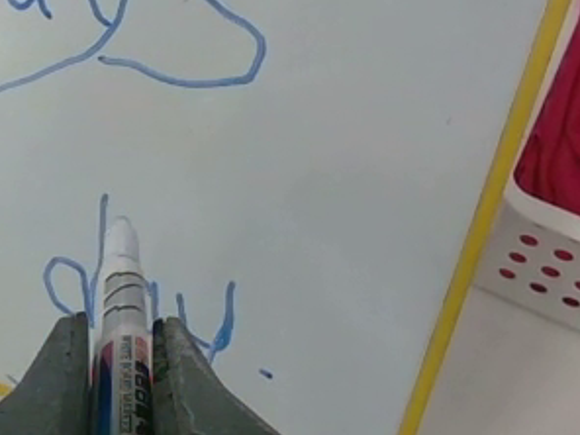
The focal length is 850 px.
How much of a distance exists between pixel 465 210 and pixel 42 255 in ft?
0.512

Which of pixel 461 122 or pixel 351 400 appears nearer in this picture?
pixel 461 122

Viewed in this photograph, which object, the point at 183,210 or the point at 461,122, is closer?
the point at 461,122

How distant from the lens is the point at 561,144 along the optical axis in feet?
1.353

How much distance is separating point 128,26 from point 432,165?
11.0cm

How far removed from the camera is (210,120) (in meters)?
0.290

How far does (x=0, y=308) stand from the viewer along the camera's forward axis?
1.089ft

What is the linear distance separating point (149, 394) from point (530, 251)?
29.2 centimetres

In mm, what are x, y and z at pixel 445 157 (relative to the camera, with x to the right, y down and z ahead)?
(47, -19, 280)

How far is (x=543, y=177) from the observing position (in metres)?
0.409

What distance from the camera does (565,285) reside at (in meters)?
0.391

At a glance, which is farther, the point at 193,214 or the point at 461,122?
the point at 193,214

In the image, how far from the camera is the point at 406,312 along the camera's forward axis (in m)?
0.299

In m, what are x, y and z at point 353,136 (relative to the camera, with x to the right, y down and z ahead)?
(0.019, -0.026, 0.283)

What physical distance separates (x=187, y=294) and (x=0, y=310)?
8.2 centimetres

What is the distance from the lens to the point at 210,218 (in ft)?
0.990

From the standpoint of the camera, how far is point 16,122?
30.4 cm

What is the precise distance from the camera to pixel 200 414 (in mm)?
98

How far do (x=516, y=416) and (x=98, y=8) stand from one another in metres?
0.252

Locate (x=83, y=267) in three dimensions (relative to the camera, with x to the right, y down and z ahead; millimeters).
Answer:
(-80, 19, 318)

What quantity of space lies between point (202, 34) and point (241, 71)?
1.8 centimetres
